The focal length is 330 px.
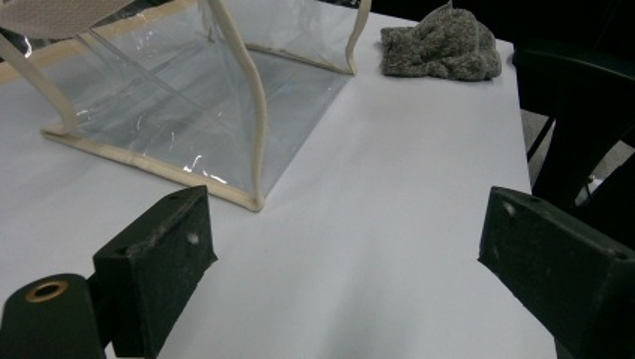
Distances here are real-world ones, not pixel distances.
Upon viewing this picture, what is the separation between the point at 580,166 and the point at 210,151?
0.535 m

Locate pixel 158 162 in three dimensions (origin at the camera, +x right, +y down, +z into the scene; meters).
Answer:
(-0.129, -0.014, 0.263)

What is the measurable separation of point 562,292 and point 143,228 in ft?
0.303

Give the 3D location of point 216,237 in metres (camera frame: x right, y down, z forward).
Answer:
(-0.069, 0.039, 0.221)

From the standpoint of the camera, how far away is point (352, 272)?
0.212 meters

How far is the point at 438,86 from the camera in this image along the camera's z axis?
40.4cm

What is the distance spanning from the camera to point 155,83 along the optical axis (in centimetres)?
34.7

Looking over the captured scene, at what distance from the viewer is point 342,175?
276 millimetres

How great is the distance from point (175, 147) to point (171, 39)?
22.1cm

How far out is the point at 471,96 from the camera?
0.393 metres

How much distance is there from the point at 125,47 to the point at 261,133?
0.999 feet

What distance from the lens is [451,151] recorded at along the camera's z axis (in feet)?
1.028

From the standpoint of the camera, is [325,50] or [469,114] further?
[325,50]

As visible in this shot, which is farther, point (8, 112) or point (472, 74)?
point (472, 74)

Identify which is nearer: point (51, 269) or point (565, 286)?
point (565, 286)

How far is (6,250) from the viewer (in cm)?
19.9

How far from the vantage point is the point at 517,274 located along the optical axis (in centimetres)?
8.3

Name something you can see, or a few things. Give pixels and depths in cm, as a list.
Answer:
- cloth [441, 45]: 41.7 cm
- bag [186, 112]: 31.5 cm
